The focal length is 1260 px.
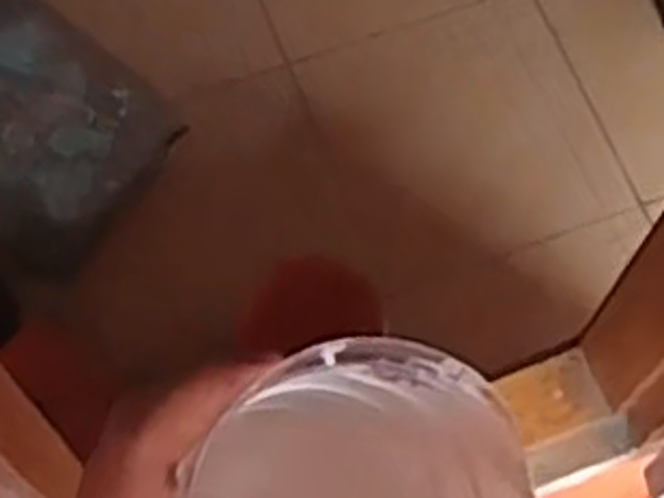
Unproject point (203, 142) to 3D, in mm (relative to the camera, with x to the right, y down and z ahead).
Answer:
(-184, -152, 1803)

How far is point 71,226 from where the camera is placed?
1.75 meters

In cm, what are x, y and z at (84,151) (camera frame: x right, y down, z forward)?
(-34.5, -13.7, 176.3)

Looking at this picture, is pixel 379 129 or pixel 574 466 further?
pixel 379 129

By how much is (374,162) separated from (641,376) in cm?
96.8

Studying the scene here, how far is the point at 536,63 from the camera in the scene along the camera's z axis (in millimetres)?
1894

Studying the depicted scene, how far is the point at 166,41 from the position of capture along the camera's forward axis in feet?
6.11

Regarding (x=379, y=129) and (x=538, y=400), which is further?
(x=379, y=129)

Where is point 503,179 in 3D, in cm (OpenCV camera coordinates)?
(24.6, -10.0, 180.4)

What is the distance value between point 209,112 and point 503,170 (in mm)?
431

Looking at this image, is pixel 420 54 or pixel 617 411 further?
pixel 420 54

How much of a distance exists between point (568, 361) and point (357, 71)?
973mm

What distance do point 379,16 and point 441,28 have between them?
9.8 centimetres

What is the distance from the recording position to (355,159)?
182.2 centimetres

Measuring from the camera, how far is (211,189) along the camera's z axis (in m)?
1.79

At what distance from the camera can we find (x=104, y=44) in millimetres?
1811

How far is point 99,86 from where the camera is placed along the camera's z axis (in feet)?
5.85

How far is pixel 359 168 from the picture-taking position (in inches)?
71.39

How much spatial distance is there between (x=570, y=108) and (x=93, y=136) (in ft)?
2.25

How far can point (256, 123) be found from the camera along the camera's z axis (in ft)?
6.00

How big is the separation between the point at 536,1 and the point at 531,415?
108.7 centimetres
